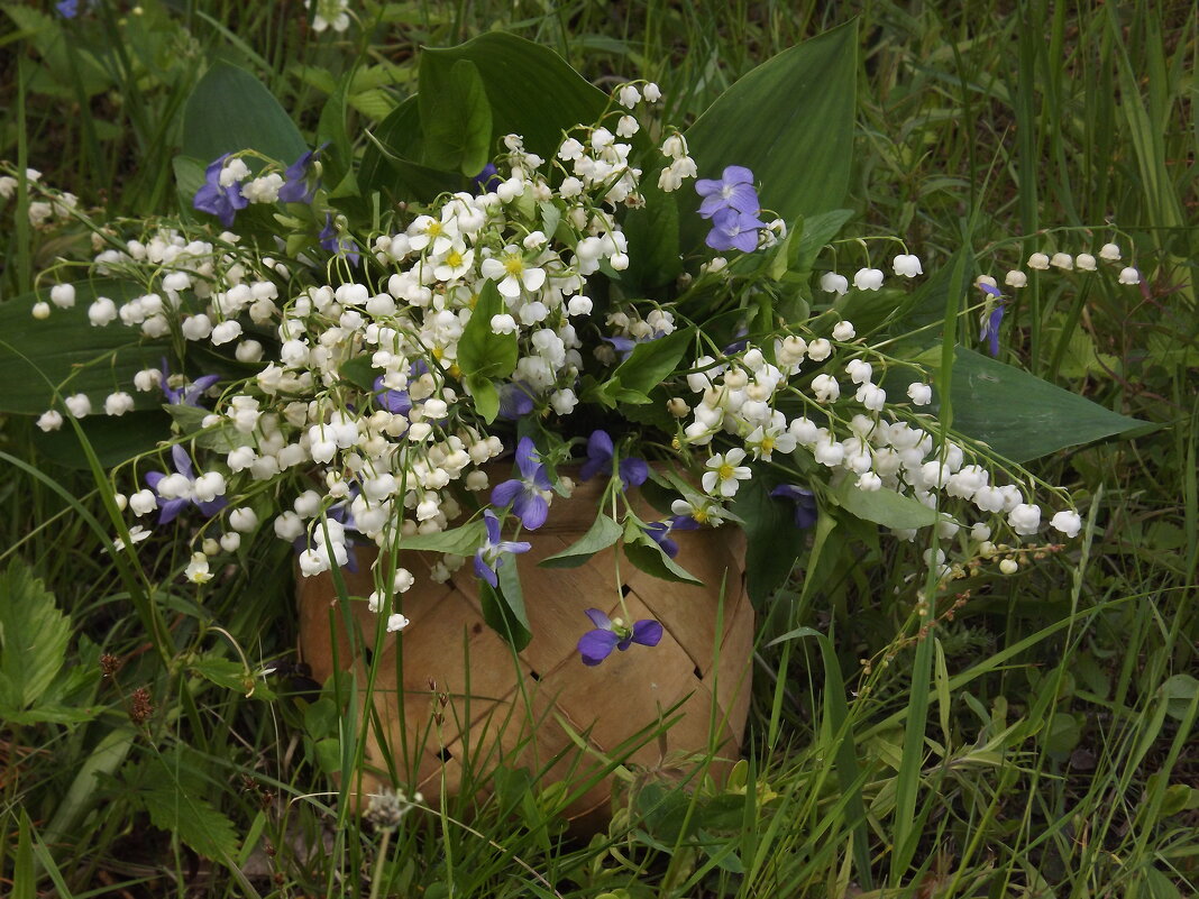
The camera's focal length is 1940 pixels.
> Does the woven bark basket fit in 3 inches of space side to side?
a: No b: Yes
a: No
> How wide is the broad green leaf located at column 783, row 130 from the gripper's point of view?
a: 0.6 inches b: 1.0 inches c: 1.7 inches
c: 1.7 inches
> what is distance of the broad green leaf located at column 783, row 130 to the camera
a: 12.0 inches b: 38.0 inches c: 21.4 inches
c: 21.4 inches
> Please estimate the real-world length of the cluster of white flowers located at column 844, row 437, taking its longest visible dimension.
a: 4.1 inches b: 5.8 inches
a: 4.1 inches
